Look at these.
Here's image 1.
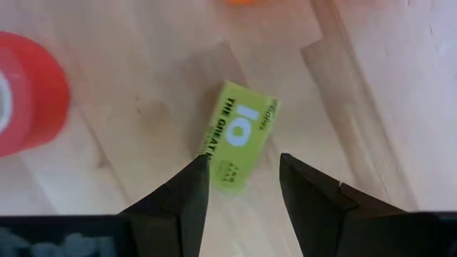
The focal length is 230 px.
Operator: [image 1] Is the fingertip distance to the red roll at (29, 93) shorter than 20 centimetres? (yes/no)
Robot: Yes
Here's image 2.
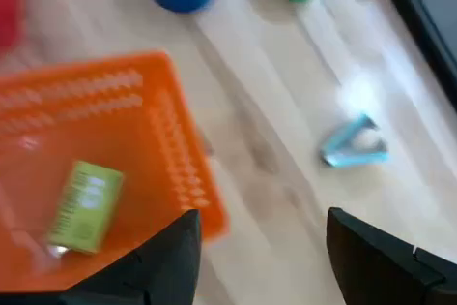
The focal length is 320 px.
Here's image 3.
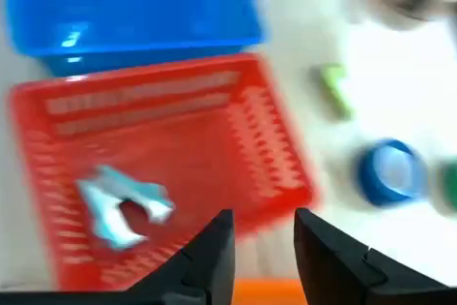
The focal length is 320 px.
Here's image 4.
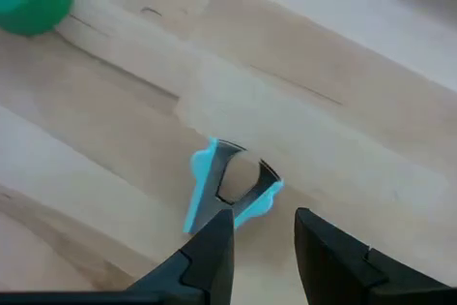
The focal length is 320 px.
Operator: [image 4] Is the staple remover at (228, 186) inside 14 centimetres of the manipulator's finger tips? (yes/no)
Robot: Yes
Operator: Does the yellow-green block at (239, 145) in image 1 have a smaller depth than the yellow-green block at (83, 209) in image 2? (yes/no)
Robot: Yes
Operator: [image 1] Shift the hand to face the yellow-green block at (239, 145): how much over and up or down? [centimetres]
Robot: Left by 0.4 centimetres, up by 0.6 centimetres
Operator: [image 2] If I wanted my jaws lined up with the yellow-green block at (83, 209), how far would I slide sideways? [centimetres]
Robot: Left by 10.5 centimetres
